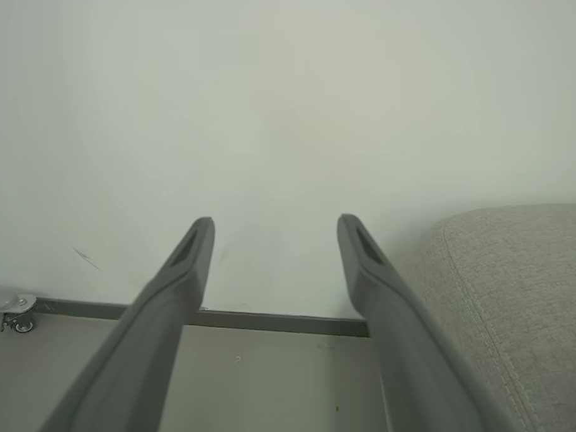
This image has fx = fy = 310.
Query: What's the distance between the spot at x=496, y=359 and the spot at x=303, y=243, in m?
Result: 0.28
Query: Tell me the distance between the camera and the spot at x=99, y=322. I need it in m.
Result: 0.62
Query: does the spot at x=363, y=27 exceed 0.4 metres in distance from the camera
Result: no
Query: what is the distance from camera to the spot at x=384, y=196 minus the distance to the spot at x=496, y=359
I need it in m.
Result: 0.19
